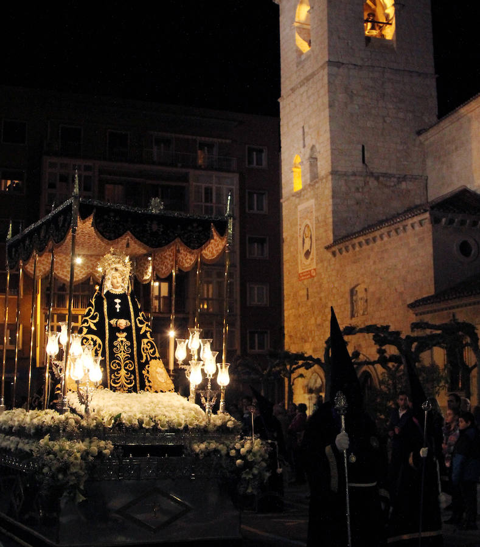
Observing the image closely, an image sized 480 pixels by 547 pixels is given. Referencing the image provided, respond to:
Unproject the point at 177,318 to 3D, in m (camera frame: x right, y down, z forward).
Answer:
(-2.66, 1.91, 34.59)

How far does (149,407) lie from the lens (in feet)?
28.0

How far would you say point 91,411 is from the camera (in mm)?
8352

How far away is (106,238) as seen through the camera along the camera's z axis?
10.1 m

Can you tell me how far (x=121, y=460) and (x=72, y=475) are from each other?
56 cm

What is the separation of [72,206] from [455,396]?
590 centimetres

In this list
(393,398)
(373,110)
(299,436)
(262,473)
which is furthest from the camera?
(373,110)

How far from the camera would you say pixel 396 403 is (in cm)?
1755

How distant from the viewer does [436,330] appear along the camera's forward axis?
22219 millimetres

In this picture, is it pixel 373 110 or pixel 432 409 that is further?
pixel 373 110

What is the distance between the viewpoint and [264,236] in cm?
3738

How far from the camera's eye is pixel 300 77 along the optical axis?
1264 inches

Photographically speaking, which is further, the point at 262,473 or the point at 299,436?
the point at 299,436

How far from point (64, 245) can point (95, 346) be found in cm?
224

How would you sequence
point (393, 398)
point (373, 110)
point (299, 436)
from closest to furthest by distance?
1. point (299, 436)
2. point (393, 398)
3. point (373, 110)

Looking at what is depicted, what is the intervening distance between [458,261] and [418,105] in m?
9.28

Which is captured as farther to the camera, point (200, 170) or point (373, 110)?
point (200, 170)

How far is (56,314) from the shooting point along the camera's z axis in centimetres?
3288

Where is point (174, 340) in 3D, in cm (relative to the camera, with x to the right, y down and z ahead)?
(-95, 96, 1164)

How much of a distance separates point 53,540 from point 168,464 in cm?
127

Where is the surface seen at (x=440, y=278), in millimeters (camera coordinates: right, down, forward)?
(5842, 151, 23594)

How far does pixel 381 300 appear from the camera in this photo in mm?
25719

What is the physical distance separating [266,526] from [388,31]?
84.0 ft
